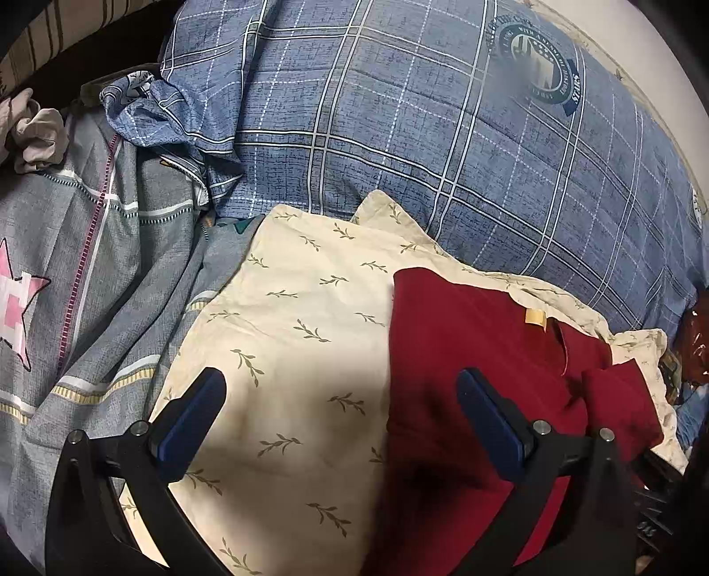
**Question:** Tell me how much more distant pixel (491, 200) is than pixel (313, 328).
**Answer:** 8.9 cm

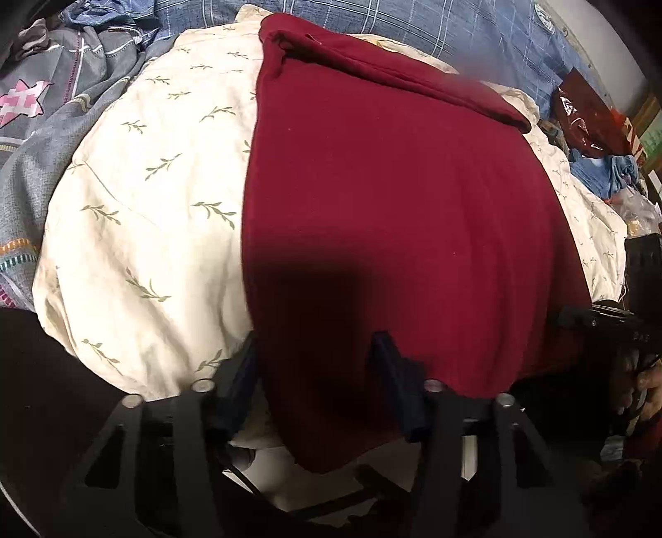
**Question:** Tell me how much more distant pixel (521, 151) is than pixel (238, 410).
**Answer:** 15.3 cm

